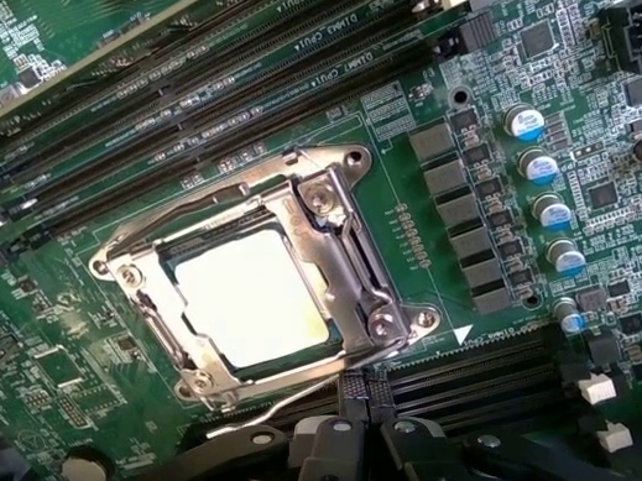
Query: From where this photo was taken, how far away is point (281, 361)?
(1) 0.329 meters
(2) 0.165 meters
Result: (2)
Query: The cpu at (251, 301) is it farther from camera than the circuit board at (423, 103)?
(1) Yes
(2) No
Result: (1)
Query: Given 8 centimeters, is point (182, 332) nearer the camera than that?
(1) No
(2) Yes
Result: (1)
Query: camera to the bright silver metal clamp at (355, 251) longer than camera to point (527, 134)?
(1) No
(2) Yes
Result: (2)
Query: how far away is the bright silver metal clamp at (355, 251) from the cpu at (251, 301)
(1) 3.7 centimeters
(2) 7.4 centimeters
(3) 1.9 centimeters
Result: (1)
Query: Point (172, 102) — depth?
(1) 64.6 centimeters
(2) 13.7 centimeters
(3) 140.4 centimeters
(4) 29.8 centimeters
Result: (2)
